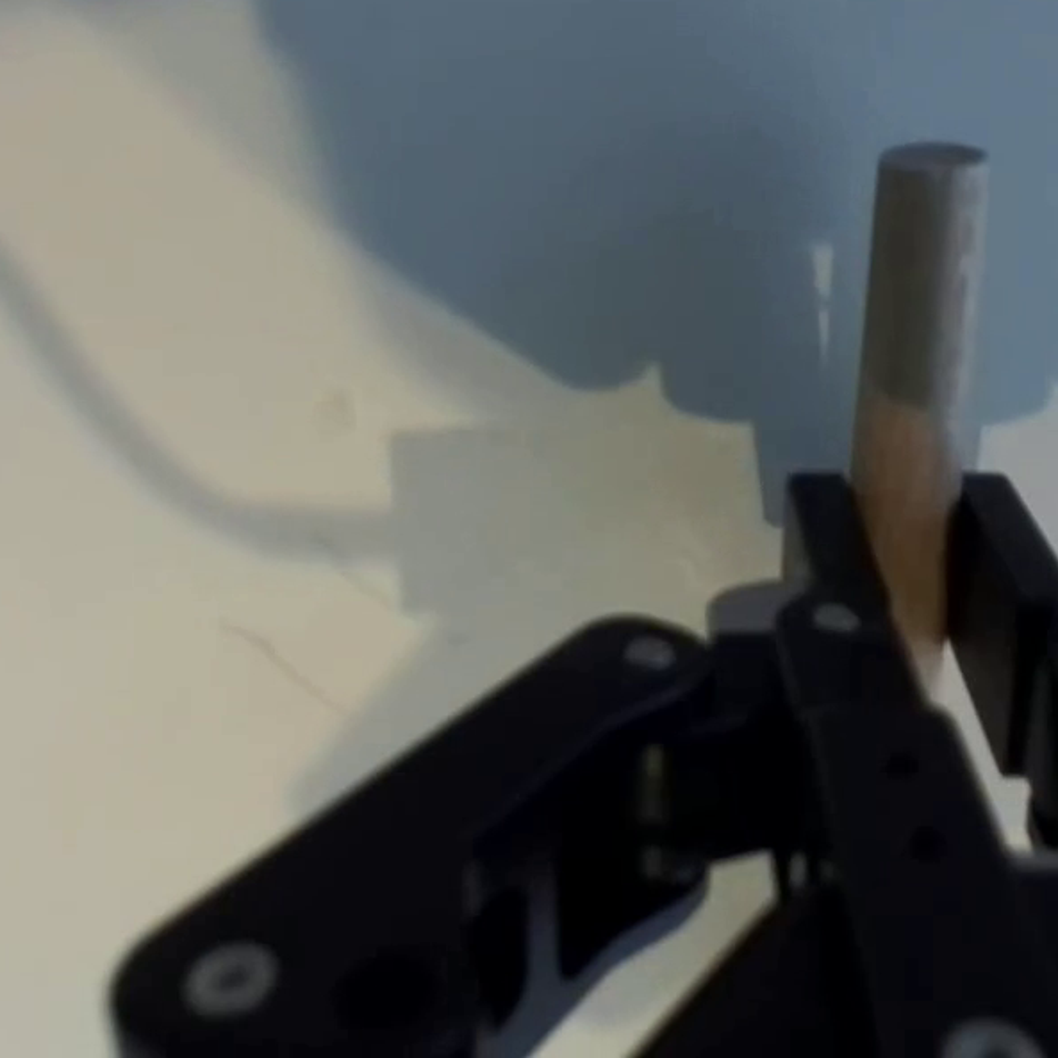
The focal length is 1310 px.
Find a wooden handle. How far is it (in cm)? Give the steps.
Position in the image: (917, 379)
Endpoints: (855, 409), (960, 418)
Size in the image = √((960 - 855)² + (418 - 409)²) = 105 px
Physical size ≈ 1.2 cm
Distance = focal length × physical size / size in the image = 1310 × 1.2 / 105 = 15.0 cm
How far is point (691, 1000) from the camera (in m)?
0.085
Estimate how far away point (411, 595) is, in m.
0.185
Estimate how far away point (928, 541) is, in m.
0.155
